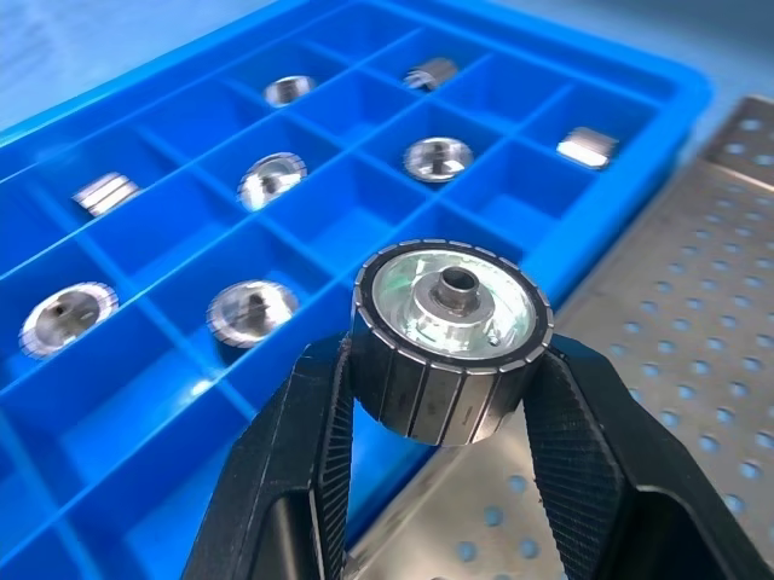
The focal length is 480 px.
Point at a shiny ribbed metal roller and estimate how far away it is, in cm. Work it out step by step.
Location: (452, 326)
Opposite edges: (353, 298), (526, 382)
Size in pixels = sqrt((526 - 353)^2 + (382 - 298)^2) = 192 px
Actual size: about 3.3 cm
Depth = focal length * actual size / size in pixels = 480 * 3.3 / 192 = 8.2 cm
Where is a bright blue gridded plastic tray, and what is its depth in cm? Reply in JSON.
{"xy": [119, 428], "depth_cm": 18.6}
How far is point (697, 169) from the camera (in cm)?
26.9
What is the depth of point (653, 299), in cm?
22.1
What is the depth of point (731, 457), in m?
0.18
